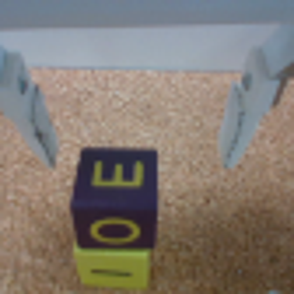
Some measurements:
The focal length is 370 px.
**Question:** Roughly how far is the yellowish-green cube at (117, 267) from the dark purple cube at (117, 194) in the actual scene? Give it in inches. Reply in plain English.
**Answer:** That's roughly 1.9 inches.

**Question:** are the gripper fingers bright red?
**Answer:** No, they're grey.

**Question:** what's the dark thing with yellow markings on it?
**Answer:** It's a dark purple cube with yellow letters on its faces.

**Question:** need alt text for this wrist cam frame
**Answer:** Open gripper fingers above a stack of two lettered blocks on a speckled tan surface.

